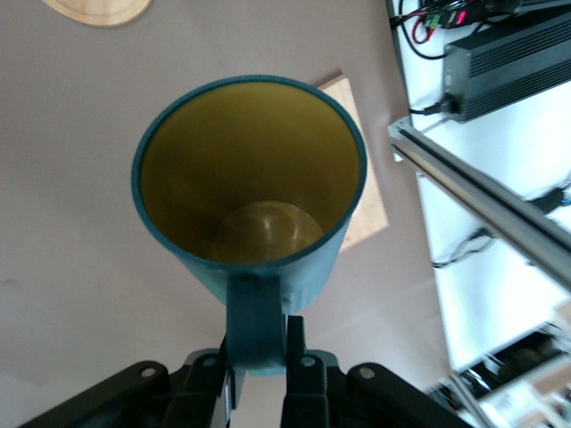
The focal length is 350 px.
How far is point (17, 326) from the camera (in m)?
0.583
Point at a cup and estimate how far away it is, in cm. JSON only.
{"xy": [250, 169], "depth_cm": 17.9}
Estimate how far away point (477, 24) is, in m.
0.525
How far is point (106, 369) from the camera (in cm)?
71.7
